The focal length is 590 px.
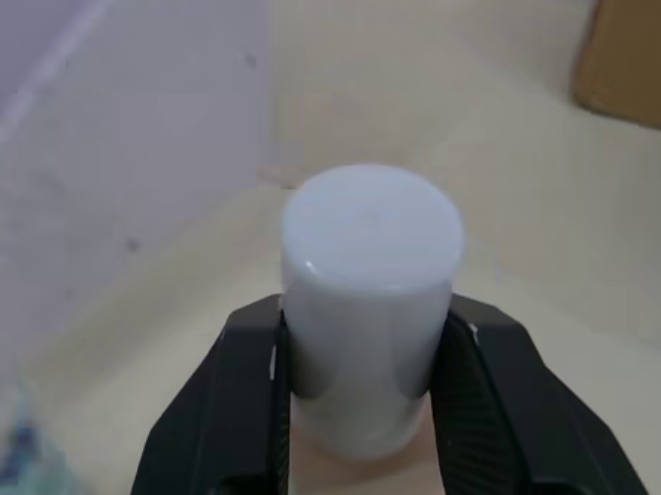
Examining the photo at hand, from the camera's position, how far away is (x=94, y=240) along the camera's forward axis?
245 millimetres

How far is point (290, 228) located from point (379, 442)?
3.9 cm

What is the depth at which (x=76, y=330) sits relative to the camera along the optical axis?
0.253 metres

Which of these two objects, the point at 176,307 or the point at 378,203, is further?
the point at 176,307

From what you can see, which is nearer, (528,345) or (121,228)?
(528,345)

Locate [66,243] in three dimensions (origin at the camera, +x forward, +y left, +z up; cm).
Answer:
(23.2, 10.7, 0.2)

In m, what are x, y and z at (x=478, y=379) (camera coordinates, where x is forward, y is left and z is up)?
(0.072, -0.018, -0.016)

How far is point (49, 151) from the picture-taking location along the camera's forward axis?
20.6 cm

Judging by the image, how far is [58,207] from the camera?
0.722 feet

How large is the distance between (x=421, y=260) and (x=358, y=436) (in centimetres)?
3.3

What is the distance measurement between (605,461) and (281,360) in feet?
0.127

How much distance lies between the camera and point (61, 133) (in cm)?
20.7

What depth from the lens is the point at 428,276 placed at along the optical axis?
7.3 centimetres

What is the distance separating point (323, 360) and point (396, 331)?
0.46 inches

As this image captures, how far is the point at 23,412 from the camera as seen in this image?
141 millimetres

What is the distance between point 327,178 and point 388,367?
1.12 inches

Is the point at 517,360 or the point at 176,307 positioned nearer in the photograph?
the point at 517,360

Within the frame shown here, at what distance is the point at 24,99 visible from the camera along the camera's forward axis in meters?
0.191

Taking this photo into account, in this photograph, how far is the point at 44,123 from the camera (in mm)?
199

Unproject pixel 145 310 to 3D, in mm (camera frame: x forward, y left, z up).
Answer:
(264, 85, -29)
